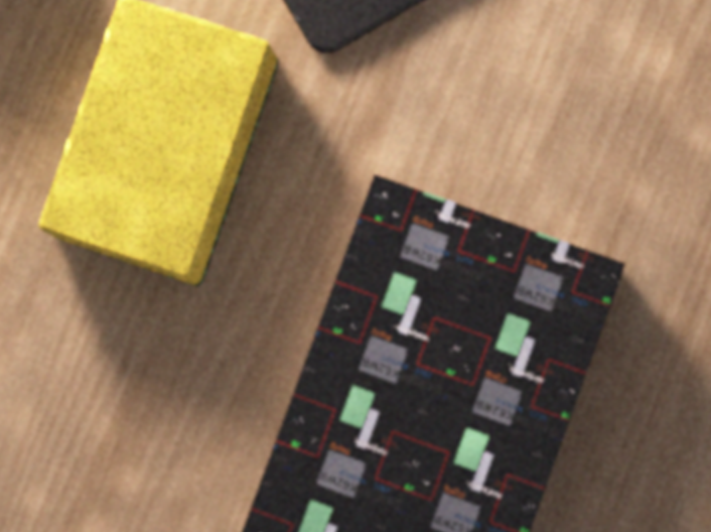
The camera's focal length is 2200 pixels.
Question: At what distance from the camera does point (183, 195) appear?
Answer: ~0.978 m

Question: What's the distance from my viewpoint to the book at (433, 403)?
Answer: ~0.962 m

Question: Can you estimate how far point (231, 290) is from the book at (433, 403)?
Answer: ~0.113 m

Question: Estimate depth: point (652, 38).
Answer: ~1.004 m

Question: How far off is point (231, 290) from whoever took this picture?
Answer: ~1.009 m

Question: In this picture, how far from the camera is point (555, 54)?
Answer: ~1.007 m

